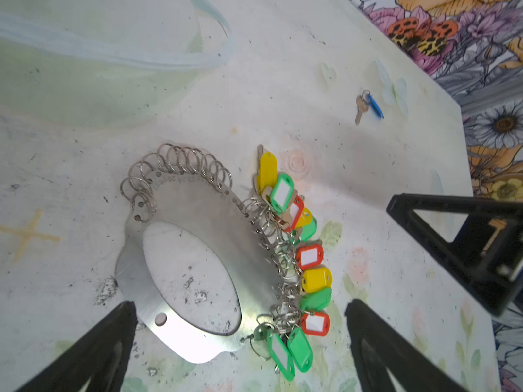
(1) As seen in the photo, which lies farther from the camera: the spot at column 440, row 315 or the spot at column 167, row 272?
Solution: the spot at column 440, row 315
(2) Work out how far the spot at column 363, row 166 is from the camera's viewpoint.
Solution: 0.348 meters
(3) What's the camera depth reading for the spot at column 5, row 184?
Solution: 0.125 meters
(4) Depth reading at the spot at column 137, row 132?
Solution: 0.173 meters
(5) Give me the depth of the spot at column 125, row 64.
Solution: 0.175 meters
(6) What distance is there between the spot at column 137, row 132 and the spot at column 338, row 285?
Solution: 0.270 meters
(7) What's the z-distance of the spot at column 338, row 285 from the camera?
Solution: 0.281 meters
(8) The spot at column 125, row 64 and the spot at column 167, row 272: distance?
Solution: 0.168 meters
